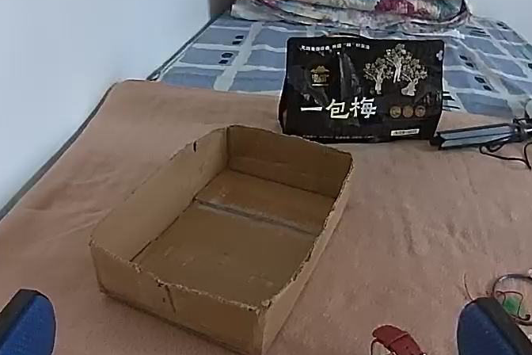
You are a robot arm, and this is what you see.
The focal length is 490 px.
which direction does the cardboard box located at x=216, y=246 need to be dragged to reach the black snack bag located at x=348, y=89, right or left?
right
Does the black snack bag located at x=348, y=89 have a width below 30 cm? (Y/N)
Y.
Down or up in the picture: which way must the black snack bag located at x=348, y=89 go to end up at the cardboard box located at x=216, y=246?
down
